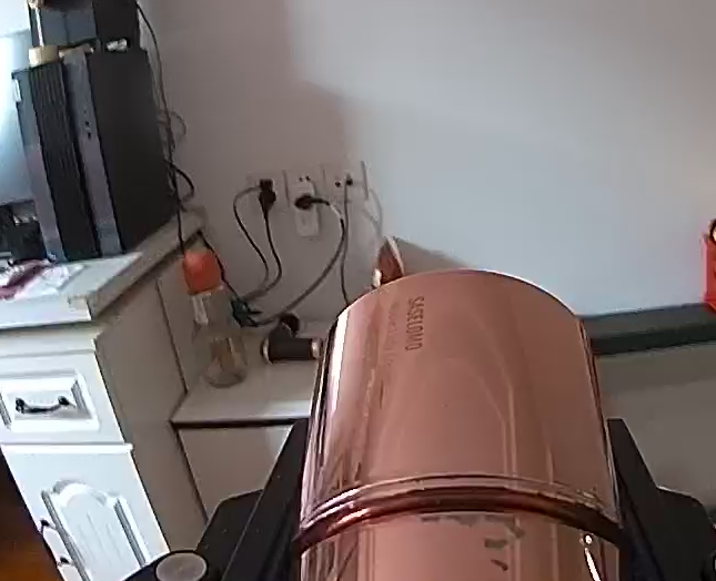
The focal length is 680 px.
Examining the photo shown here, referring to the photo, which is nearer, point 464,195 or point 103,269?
point 103,269

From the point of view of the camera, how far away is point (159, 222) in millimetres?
1328

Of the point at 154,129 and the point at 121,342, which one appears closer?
the point at 121,342

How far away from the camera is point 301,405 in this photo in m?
1.186

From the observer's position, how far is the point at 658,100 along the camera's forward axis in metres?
1.274

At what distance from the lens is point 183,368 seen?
1.285 metres

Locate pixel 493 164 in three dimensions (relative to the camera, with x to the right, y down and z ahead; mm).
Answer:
(274, -258, 1362)

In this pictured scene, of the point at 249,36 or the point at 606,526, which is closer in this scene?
the point at 606,526

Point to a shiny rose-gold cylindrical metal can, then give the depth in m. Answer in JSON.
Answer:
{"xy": [459, 475], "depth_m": 0.074}

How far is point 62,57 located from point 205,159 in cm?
43.2

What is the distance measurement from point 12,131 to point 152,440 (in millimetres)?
728

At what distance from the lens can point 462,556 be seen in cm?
6.8

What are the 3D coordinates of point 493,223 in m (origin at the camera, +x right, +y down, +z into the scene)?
(0.281, -0.140, 1.402)

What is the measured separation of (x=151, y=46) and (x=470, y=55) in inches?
26.68

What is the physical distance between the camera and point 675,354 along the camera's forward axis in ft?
1.708

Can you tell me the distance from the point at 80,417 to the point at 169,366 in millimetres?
229

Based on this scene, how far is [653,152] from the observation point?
51.60 inches

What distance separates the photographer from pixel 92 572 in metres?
1.179
